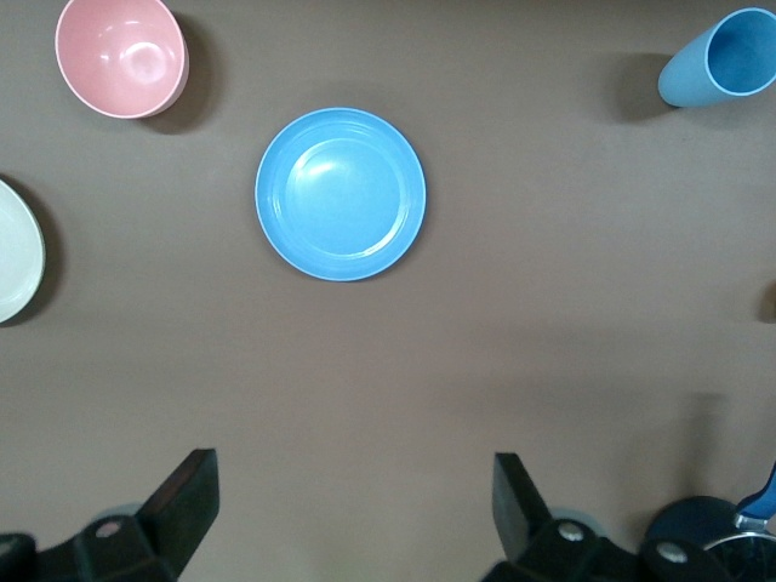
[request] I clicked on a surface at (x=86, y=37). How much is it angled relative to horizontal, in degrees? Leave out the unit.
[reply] 51
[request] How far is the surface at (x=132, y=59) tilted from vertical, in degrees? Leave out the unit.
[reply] 81
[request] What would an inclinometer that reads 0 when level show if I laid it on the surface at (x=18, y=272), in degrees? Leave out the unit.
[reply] 3
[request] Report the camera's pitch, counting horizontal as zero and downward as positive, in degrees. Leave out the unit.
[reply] 81
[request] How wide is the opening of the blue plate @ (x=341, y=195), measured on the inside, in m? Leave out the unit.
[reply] 0.186
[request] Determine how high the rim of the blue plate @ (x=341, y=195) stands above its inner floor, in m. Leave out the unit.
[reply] 0.013
